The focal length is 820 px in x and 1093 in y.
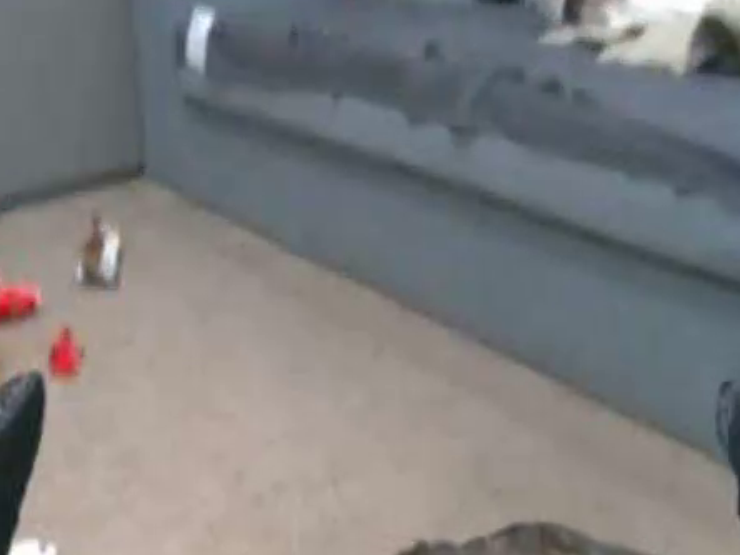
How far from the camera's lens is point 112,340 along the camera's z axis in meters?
1.218

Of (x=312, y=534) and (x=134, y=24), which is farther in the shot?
(x=134, y=24)

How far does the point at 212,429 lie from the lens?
1030 mm

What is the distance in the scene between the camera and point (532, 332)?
114.7cm

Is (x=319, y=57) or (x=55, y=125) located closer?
(x=319, y=57)

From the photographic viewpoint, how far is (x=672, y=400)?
1013mm

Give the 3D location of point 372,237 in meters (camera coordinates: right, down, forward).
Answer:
(0.002, -0.045, 1.348)

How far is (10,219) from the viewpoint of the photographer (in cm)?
165.9

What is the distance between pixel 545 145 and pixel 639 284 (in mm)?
171

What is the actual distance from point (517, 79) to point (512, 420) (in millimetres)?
327

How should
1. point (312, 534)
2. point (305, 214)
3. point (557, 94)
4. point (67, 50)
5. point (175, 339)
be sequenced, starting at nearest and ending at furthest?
1. point (312, 534)
2. point (557, 94)
3. point (175, 339)
4. point (305, 214)
5. point (67, 50)

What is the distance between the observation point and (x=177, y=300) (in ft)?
4.411

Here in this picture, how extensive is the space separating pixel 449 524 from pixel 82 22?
1.264m

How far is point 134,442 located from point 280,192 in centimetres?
59.4

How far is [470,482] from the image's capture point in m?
0.947

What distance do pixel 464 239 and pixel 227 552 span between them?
1.750 ft

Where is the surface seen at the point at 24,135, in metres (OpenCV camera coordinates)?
(-0.738, -0.227, 1.714)

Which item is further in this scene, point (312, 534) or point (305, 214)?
point (305, 214)

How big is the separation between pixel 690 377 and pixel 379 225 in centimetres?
51.8

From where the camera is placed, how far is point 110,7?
1.780 metres

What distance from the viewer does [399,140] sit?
1.237 meters

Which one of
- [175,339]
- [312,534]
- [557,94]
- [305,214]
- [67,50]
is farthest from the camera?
[67,50]

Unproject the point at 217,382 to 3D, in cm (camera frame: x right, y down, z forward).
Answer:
(-21.3, 11.1, 112.8)
